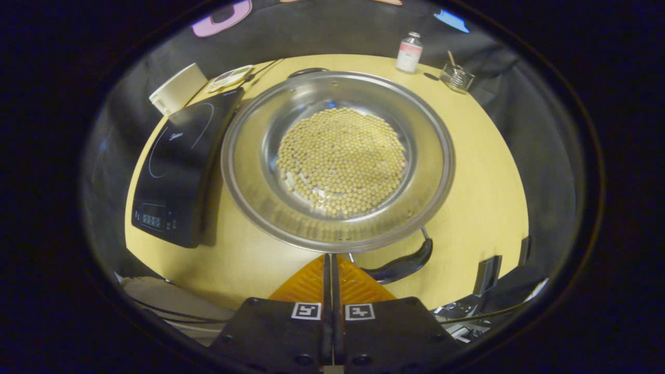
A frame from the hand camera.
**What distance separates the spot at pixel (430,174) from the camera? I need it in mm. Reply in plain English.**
From the lens, the spot at pixel (430,174) is about 173 millimeters away.

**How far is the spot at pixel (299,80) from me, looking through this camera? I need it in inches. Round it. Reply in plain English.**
From where the picture was taken, the spot at pixel (299,80) is about 8 inches away.

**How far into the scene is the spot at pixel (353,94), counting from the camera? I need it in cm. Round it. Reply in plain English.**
The depth of the spot at pixel (353,94) is 23 centimeters.

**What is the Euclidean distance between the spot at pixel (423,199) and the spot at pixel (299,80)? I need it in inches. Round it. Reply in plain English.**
The spot at pixel (423,199) and the spot at pixel (299,80) sit about 10 inches from each other.

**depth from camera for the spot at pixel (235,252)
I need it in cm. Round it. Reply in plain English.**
The estimated depth of the spot at pixel (235,252) from the camera is 19 centimeters.

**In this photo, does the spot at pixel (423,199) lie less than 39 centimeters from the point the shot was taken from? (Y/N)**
Y

